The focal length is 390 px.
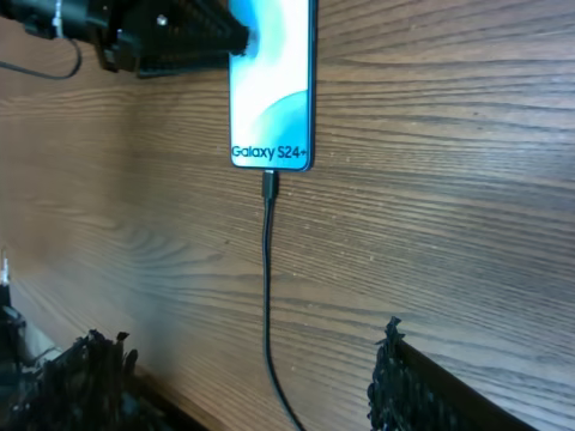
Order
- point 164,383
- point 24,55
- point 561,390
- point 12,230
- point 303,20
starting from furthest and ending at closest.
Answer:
point 12,230 → point 24,55 → point 164,383 → point 303,20 → point 561,390

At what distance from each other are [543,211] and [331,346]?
0.169 metres

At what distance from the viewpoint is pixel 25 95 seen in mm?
588

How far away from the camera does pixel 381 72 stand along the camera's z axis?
251mm

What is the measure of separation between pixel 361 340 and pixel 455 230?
106 mm

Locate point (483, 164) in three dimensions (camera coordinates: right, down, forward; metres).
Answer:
(0.108, -0.028, 0.226)

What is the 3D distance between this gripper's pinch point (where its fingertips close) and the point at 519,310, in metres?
0.190

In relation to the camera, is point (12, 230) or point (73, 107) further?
point (12, 230)

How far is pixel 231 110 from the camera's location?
321 mm

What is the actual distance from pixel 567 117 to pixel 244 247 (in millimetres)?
237

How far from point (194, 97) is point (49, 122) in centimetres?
33.3

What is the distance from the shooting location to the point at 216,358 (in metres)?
0.388

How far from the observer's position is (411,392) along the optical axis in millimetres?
79

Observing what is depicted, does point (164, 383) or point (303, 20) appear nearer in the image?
point (303, 20)

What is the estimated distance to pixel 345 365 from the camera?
0.979 feet

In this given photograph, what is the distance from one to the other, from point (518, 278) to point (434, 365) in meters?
0.176

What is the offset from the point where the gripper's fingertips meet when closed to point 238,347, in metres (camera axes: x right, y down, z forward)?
(-0.037, 0.091, 0.271)

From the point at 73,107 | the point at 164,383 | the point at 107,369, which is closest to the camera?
the point at 107,369

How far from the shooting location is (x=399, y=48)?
243 millimetres

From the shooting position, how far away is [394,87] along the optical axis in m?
0.248

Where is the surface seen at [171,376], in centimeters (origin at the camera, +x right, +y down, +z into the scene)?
(-13.5, 18.7, 44.0)

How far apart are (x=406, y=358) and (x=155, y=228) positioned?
379 mm

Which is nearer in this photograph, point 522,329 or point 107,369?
point 107,369

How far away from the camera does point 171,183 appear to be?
0.392 m

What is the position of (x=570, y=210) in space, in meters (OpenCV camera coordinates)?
(0.141, -0.003, 0.207)

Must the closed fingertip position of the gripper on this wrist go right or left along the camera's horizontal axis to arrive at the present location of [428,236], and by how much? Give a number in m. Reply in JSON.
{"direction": "right", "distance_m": 0.095}

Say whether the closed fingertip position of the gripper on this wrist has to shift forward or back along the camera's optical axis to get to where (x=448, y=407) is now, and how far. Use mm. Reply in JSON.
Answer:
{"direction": "back", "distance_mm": 29}
